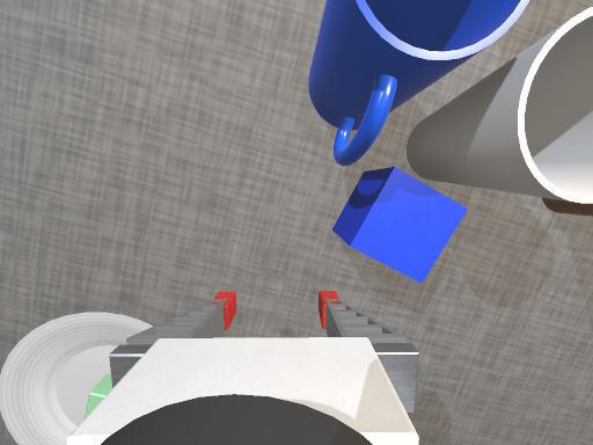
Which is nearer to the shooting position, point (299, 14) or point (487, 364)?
point (299, 14)

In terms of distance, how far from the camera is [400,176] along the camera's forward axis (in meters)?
0.149

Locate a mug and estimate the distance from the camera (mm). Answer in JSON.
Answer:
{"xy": [392, 60], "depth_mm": 93}

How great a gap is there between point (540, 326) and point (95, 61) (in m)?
0.468

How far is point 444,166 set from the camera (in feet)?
0.517

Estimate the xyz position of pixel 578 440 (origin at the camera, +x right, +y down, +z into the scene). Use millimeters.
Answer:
(321, 248, 268)

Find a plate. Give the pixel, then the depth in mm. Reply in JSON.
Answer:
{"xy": [59, 373], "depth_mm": 215}

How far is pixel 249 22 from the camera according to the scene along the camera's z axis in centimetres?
18.2

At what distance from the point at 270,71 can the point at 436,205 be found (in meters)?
0.161

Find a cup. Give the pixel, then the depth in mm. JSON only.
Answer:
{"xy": [496, 123], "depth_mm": 107}

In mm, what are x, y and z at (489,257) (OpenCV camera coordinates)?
(185, 34, 225)

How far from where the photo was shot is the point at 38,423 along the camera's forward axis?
0.705 ft

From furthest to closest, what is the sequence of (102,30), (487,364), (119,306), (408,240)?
(487,364), (119,306), (102,30), (408,240)

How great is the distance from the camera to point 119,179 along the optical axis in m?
0.195

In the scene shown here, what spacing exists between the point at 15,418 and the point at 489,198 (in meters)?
0.471

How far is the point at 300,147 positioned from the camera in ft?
0.654

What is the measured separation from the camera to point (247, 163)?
0.653 ft

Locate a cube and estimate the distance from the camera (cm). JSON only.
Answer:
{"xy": [399, 221], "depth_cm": 15.4}

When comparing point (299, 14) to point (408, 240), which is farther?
point (299, 14)

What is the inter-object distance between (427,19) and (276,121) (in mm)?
116

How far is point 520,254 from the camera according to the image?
8.92 inches
